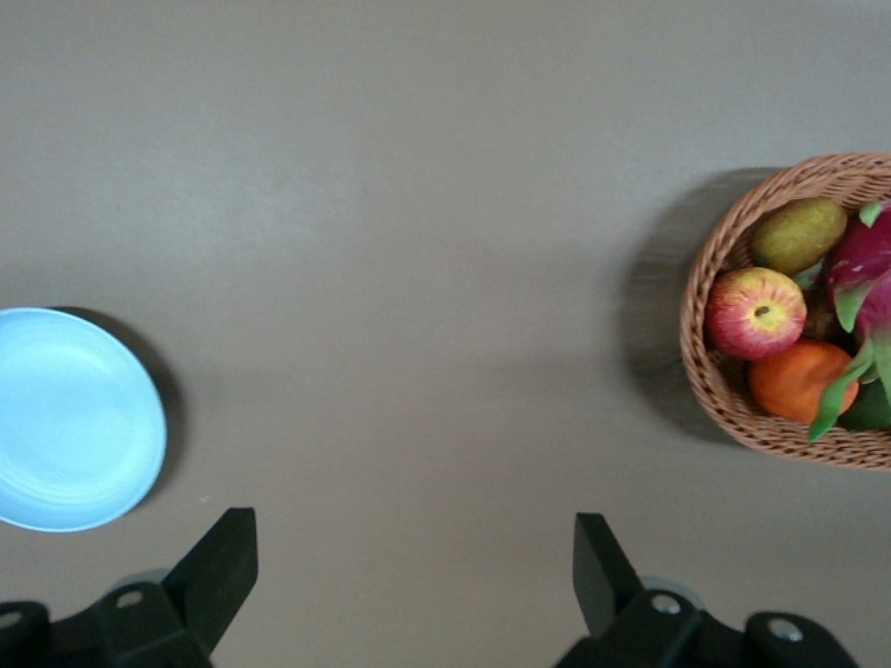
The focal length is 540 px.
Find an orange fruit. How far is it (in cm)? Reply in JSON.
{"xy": [790, 379], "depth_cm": 41.6}
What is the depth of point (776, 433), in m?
0.444
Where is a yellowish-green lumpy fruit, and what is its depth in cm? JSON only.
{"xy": [799, 233], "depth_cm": 40.1}
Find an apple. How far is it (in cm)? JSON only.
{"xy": [756, 309], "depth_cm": 40.3}
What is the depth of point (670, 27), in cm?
43.1
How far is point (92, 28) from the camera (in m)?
0.419
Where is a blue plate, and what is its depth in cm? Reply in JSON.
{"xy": [81, 411], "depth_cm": 47.0}
